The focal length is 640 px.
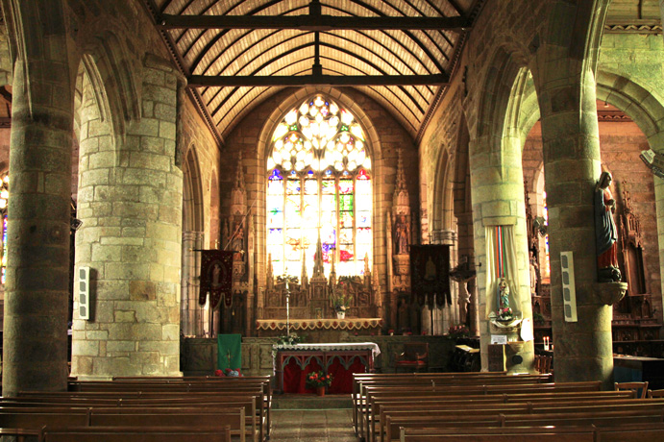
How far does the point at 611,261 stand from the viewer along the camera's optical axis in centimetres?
712

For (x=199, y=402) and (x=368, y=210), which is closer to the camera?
(x=199, y=402)

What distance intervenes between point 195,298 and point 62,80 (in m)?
9.90

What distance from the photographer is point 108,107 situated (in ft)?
33.6

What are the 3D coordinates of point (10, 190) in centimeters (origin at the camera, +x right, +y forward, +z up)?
(-346, 689, 32)

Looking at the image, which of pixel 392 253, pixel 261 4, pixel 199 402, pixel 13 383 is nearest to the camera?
pixel 199 402

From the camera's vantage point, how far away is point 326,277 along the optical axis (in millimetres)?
18234

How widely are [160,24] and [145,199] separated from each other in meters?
3.23

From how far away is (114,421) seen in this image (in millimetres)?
4328

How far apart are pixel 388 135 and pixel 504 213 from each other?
28.5 ft

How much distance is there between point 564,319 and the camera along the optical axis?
287 inches

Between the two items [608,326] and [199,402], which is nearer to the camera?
[199,402]

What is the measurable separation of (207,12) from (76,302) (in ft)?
20.7

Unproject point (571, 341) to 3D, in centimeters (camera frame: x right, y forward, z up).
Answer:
(269, 721, -135)

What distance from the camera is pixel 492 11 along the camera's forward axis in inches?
410

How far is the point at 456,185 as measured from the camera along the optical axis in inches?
540

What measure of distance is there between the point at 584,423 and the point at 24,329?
535 cm

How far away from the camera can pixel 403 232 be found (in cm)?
1811

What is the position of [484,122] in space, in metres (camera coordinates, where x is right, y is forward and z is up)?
(2.66, 11.17, 1.71)

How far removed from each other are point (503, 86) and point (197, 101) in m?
7.44

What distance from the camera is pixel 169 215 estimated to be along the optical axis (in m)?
10.8

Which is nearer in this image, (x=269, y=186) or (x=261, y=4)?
(x=261, y=4)

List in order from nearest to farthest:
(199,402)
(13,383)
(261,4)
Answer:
(199,402)
(13,383)
(261,4)
